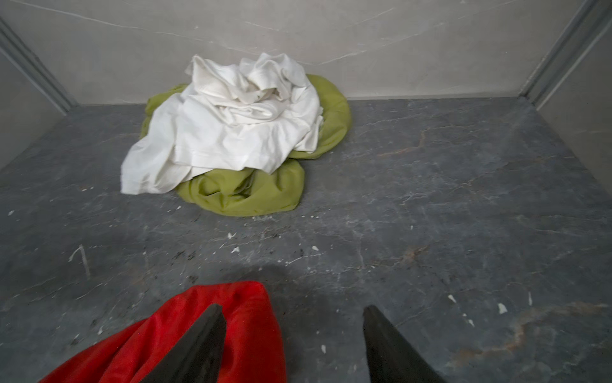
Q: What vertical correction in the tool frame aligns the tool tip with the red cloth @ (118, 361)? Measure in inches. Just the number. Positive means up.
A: -3.7
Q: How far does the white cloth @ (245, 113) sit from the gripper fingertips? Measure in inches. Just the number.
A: 10.2
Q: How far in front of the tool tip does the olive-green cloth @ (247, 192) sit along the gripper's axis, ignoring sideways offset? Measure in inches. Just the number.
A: 8.9
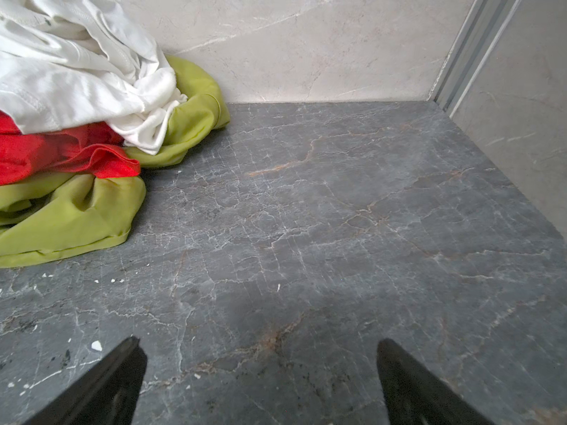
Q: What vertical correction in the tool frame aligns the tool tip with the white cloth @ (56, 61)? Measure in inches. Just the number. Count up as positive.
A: +4.1
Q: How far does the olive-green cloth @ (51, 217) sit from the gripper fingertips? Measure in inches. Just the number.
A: 7.4
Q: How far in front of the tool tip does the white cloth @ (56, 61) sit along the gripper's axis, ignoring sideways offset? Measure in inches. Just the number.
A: 6.5
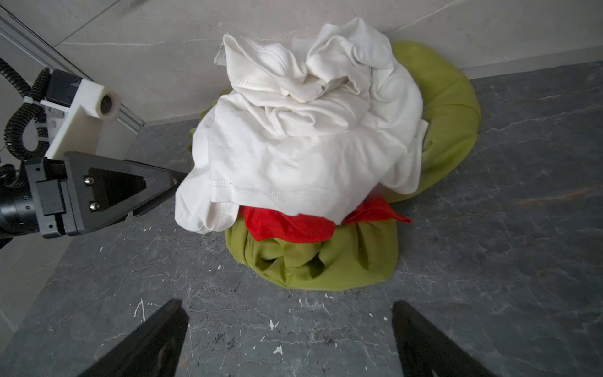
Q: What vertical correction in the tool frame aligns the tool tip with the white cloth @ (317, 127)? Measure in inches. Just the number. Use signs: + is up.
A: +2.0
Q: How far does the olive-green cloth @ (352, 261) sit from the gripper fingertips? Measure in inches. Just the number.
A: 4.7
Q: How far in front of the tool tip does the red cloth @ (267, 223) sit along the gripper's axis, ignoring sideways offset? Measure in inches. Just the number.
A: 4.4
